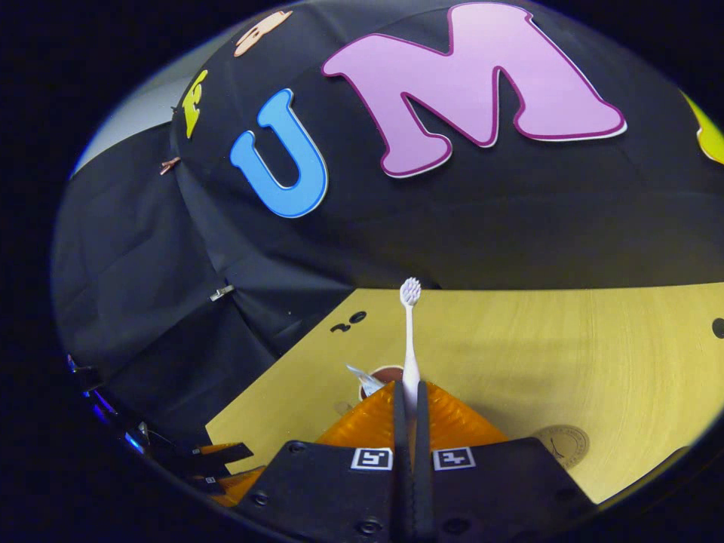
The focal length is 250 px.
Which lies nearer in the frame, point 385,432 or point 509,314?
point 385,432

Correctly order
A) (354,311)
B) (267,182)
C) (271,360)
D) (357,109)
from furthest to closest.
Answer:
(271,360)
(354,311)
(267,182)
(357,109)

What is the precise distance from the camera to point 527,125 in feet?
0.664

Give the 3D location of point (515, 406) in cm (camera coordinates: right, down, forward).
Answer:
(19.6, 20.8, 22.9)

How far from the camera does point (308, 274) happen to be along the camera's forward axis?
846 millimetres

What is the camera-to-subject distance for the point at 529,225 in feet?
1.030

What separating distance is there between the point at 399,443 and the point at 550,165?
37.2 centimetres

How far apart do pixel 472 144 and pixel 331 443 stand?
37.4 cm

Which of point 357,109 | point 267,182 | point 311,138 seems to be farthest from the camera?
point 267,182

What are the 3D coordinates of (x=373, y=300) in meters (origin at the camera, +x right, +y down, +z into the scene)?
(0.033, 0.095, 0.702)

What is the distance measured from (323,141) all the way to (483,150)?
10.68 inches

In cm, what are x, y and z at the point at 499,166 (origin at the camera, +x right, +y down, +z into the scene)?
(18.6, -17.2, 27.3)

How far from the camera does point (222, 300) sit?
97.4 centimetres

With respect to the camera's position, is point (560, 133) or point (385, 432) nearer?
point (385, 432)

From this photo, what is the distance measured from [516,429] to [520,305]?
0.286 m

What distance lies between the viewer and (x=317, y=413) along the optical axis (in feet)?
1.284

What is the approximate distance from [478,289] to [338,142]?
1.478ft

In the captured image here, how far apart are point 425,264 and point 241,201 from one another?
629 millimetres

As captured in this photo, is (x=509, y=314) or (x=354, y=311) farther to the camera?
(x=354, y=311)

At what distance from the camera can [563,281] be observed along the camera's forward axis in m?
0.344

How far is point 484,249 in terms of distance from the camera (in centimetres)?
40.6

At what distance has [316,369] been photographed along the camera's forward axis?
0.528m

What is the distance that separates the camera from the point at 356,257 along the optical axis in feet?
2.114
